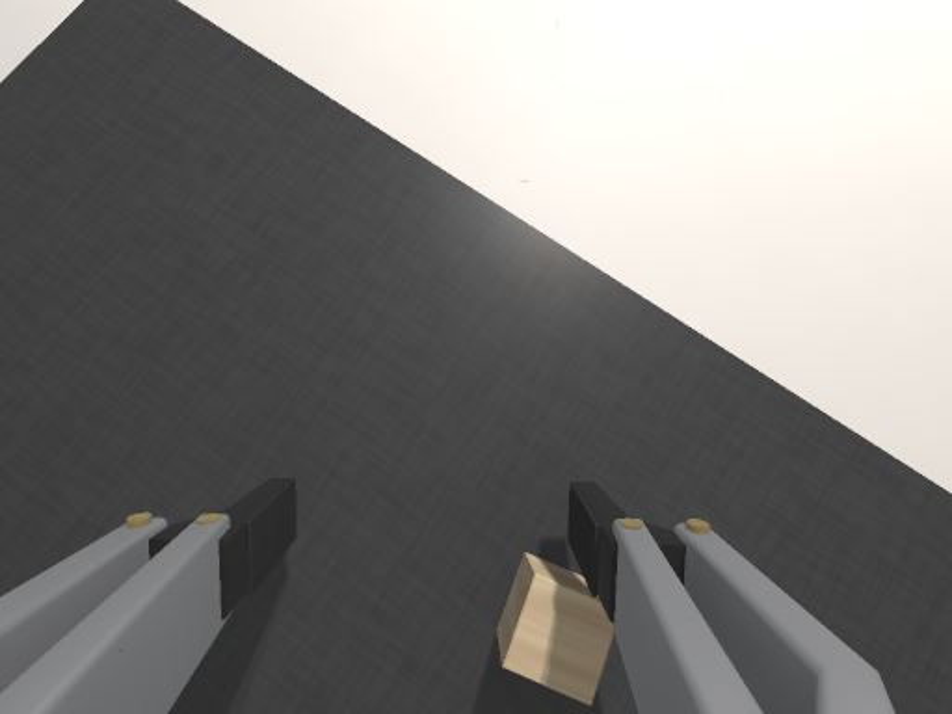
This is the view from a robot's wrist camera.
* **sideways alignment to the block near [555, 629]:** 3.4 cm right
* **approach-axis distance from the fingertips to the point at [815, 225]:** 4.3 cm
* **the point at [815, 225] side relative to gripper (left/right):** Right
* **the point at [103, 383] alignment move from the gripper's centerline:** 11.5 cm left; 3.4 cm up
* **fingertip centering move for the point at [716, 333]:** 9.9 cm right; 5.0 cm up
